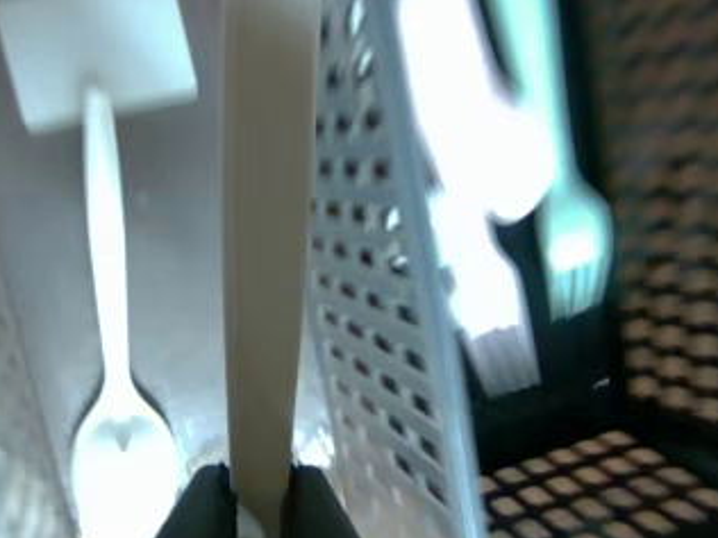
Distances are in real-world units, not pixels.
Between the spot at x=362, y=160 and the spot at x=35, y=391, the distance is 13.8 centimetres.
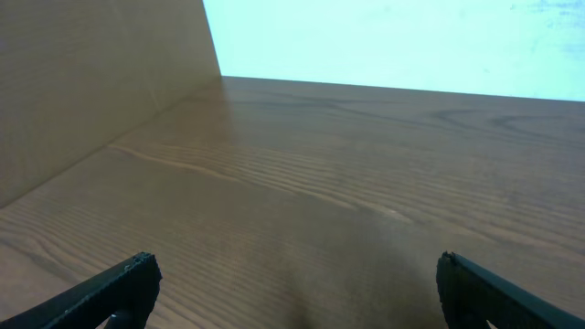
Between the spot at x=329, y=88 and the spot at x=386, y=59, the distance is 12.6 centimetres.
